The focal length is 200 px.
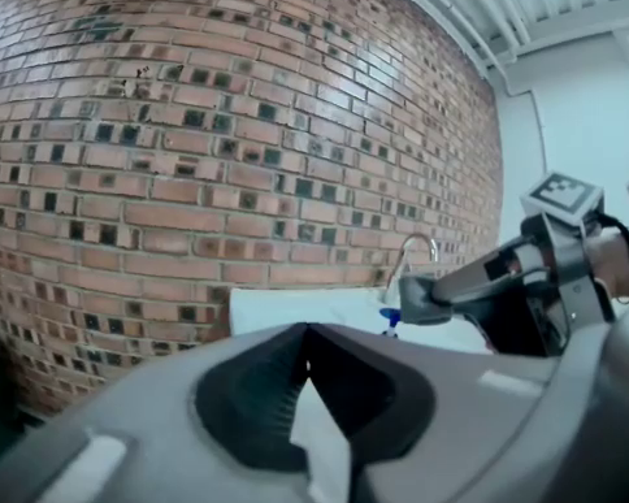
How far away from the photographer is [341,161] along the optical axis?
0.533 metres

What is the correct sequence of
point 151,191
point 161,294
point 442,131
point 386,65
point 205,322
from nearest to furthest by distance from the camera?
point 151,191, point 161,294, point 205,322, point 386,65, point 442,131

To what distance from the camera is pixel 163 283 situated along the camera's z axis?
15.58 inches

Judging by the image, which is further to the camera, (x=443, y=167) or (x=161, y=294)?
(x=443, y=167)

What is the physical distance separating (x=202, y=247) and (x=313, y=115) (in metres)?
0.462

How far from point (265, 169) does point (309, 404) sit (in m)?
0.481

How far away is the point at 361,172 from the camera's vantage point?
1.870 feet

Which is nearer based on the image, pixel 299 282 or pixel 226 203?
pixel 226 203

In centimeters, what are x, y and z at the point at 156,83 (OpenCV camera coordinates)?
(-37.4, -39.1, 27.8)

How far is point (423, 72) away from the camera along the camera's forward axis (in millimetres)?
621

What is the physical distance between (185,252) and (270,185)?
267 millimetres

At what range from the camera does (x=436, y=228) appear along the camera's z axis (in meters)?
0.795

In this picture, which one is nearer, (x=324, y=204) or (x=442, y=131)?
(x=324, y=204)

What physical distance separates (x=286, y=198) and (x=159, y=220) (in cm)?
31.5

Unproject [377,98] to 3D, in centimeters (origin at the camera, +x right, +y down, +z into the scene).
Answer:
(22.9, -52.2, 54.4)

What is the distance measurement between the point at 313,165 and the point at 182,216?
358 mm

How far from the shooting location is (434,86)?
2.191 feet

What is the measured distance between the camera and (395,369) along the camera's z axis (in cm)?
6.3

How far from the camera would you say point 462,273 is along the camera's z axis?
158mm

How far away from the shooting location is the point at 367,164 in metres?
0.573

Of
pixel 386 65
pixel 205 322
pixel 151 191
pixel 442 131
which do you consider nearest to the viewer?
pixel 151 191

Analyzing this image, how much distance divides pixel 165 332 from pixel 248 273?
0.275 metres

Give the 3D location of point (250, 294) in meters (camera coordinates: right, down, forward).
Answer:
(-0.162, 0.112, 0.483)
